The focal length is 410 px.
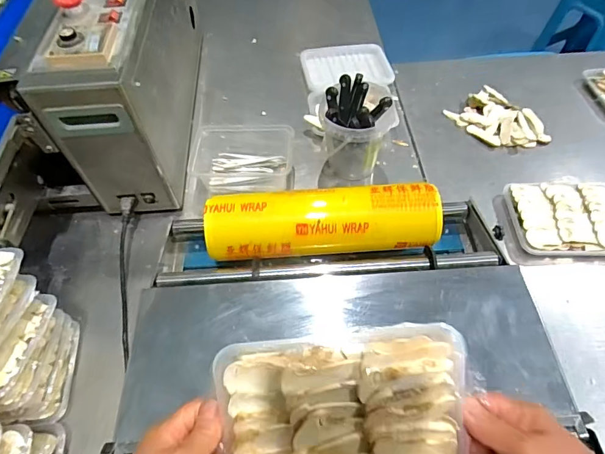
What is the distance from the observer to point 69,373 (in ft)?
1.786

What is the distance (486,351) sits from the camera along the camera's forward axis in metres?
0.444

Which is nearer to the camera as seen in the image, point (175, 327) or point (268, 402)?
point (268, 402)

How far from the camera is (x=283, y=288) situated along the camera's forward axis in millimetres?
496

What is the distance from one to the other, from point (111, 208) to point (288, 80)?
44.7 cm

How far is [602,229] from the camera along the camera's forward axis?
0.617 meters

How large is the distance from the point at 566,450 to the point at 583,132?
2.428 feet

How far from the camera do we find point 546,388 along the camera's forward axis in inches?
16.62

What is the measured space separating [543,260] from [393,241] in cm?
26.8

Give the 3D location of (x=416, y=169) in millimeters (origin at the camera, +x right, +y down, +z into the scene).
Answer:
(207, -105, 745)

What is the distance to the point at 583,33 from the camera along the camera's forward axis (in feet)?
6.069

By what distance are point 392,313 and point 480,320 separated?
3.83 inches

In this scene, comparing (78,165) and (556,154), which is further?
(556,154)

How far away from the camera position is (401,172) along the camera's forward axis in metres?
0.741

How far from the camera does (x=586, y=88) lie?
2.777 feet

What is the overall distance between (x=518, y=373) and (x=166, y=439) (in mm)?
353

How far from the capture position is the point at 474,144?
0.768 meters

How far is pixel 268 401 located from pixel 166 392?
0.186 m

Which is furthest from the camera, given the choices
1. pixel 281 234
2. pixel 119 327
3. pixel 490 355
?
pixel 119 327

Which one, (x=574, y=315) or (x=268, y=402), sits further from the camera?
(x=574, y=315)

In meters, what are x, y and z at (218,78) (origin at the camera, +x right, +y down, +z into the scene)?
(-0.188, -0.333, 0.918)

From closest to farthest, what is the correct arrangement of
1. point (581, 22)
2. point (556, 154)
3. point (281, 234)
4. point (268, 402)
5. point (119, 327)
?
1. point (268, 402)
2. point (281, 234)
3. point (119, 327)
4. point (556, 154)
5. point (581, 22)

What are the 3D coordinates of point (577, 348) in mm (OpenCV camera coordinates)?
(373, 165, 556)
